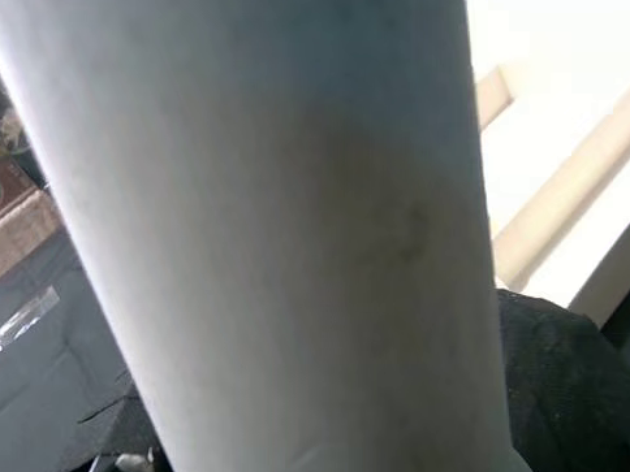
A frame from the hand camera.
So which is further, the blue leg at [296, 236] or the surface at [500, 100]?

surface at [500, 100]

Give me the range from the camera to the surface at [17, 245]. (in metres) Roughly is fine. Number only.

1.09

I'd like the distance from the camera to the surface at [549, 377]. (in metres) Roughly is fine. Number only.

0.07

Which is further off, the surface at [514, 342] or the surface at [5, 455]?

surface at [5, 455]

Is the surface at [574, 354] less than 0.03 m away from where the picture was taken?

No.

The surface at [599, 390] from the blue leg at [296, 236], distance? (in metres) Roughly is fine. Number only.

0.04

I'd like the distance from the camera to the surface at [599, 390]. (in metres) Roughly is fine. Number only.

0.06

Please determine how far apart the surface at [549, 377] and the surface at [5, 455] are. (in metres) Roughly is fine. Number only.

0.48

